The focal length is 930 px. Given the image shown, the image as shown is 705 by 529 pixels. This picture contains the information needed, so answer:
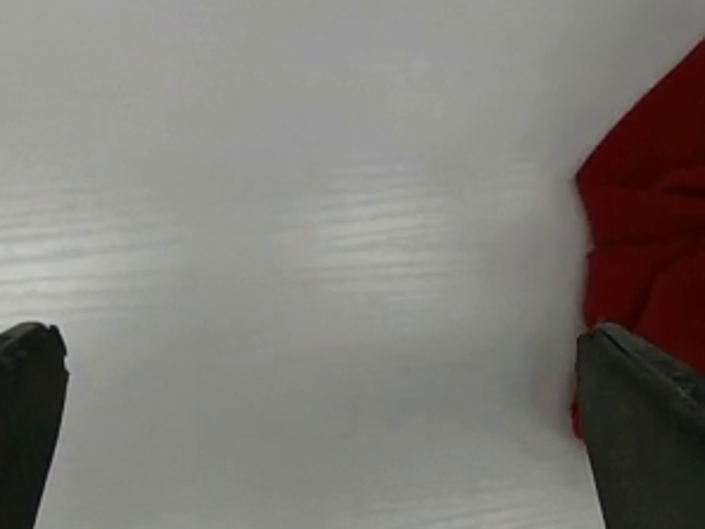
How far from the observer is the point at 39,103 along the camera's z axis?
346 millimetres

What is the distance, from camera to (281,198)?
1.200ft

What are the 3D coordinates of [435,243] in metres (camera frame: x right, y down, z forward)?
(0.034, -0.009, 0.379)

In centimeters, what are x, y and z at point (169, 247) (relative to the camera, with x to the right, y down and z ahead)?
(-7.0, -0.7, 35.5)

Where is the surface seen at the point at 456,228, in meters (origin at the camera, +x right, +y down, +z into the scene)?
(0.043, -0.015, 0.382)

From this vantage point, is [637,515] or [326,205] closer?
[637,515]

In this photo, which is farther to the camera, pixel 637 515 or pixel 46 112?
pixel 46 112

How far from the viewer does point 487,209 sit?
385 millimetres

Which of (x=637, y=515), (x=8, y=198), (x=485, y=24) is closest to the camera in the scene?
(x=637, y=515)

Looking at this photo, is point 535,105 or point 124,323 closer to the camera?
point 124,323

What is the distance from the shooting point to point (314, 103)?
0.37m

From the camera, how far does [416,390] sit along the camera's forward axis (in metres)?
0.38

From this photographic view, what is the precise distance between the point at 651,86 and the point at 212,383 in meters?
0.23

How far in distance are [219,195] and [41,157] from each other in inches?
2.66

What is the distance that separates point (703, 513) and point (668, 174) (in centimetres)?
30.9

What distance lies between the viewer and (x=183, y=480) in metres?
0.35

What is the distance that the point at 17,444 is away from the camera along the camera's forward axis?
0.429 feet

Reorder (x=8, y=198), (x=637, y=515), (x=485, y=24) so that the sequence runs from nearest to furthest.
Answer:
(x=637, y=515) < (x=8, y=198) < (x=485, y=24)

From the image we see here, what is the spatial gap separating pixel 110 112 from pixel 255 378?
0.12 metres

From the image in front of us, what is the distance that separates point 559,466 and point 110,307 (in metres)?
0.19

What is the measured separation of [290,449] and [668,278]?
16.4 cm

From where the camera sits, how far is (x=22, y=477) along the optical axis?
0.434 feet

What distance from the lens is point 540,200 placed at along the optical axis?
391 mm
